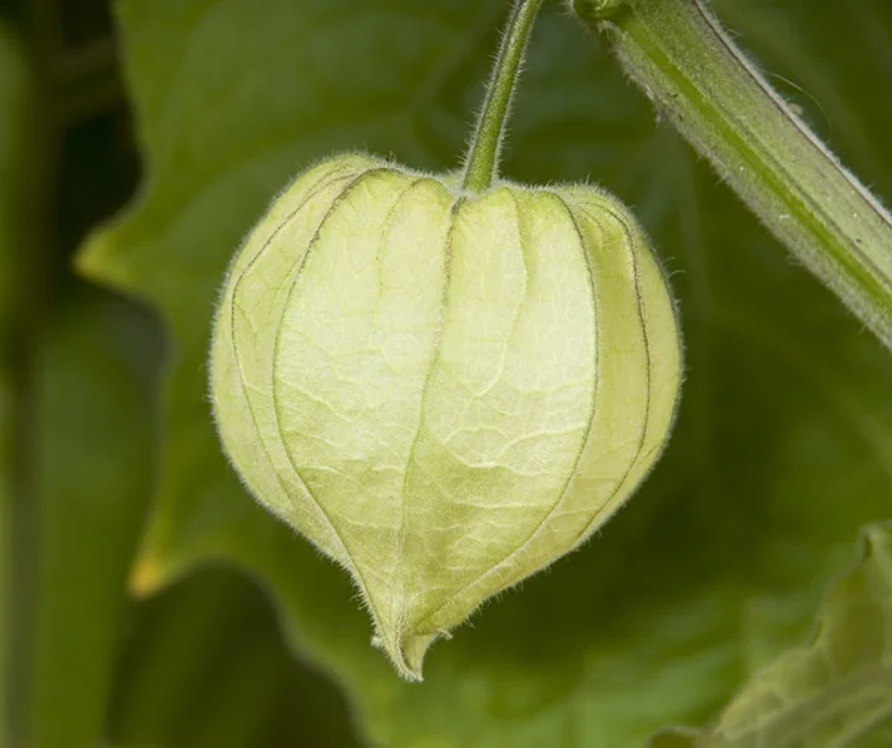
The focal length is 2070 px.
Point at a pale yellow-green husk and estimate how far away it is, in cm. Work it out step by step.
Pixel: (443, 382)
Endpoints: (216, 400), (675, 360)
Apparent span = √((675 - 216)² + (400 - 360)²) = 461 px
Real span ≈ 3.3 cm
Distance = focal length × real span / apparent span = 2070 × 3.3 / 461 = 14.8 cm
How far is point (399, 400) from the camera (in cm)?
14.5
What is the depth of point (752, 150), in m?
0.144
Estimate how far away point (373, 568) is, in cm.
15.1
